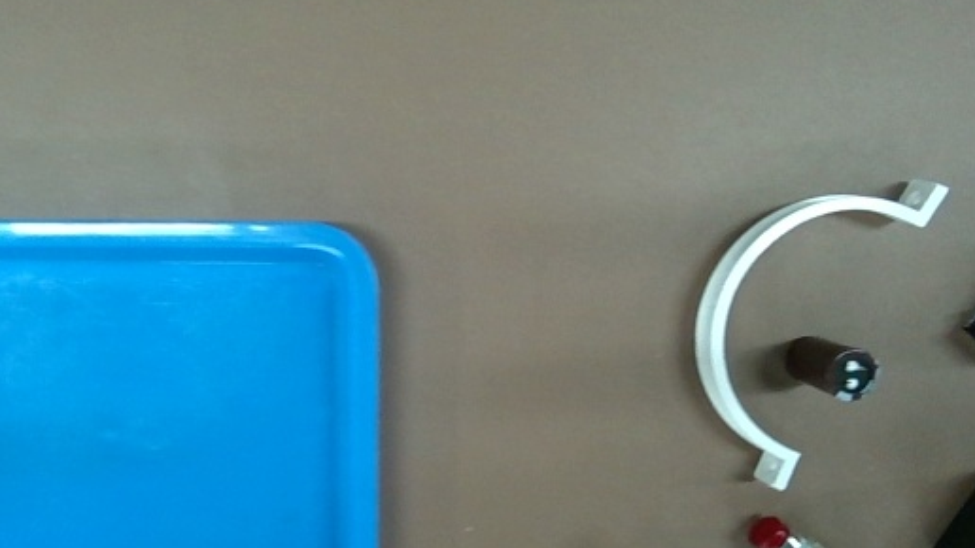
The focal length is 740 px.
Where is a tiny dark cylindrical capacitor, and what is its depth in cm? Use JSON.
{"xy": [843, 371], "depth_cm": 40.2}
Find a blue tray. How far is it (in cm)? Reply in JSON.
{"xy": [57, 409], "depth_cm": 45.0}
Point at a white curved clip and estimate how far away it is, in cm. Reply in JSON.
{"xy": [923, 197], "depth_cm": 41.4}
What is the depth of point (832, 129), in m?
0.426
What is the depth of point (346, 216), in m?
0.432
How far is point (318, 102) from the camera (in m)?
0.420
